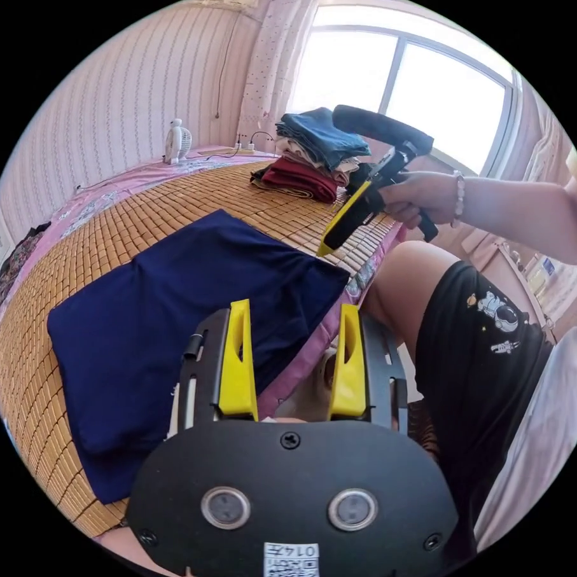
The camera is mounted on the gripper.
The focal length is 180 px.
**Question:** Say how much deeper the spot at pixel (x=280, y=210) sits than the spot at pixel (x=186, y=437).
**Answer:** 17.9 inches

**Question:** From this vantage point, how far off is the spot at pixel (x=206, y=154)?
**Answer:** 45.2 inches

**Question:** If I'm looking through this camera, how far away is the spot at pixel (x=179, y=164)?
**Answer:** 35.4 inches

**Question:** What distance is the spot at pixel (x=237, y=284) from the camera at?
**Answer:** 10.6 inches

